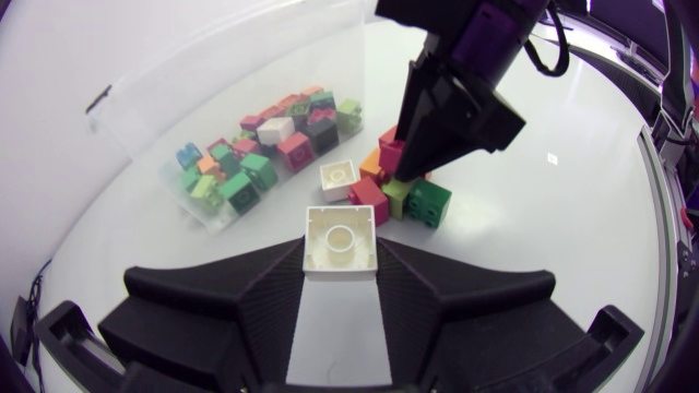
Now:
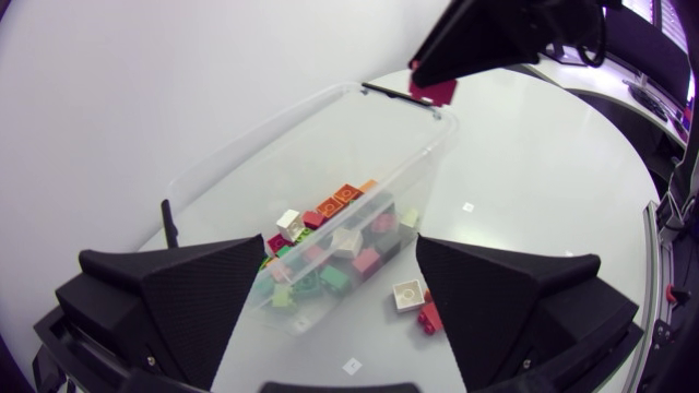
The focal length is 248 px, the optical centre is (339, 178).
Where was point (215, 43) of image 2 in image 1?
out of view
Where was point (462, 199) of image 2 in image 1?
hidden
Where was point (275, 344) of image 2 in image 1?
[195, 245]
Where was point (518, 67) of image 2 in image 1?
hidden
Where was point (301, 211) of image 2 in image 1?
[242, 116]
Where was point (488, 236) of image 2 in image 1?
hidden
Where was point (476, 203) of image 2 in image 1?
hidden
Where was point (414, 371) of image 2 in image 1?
hidden
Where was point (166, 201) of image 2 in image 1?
[111, 84]
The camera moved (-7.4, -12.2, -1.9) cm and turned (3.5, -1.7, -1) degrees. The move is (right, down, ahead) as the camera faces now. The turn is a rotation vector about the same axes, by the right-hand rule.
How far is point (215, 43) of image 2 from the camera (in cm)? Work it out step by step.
In image 1: out of view, so can't triangulate
Depth by eye ≈ 40.9 cm
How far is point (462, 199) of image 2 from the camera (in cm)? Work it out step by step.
In image 1: hidden, so can't triangulate
Depth by eye ≈ 36.2 cm
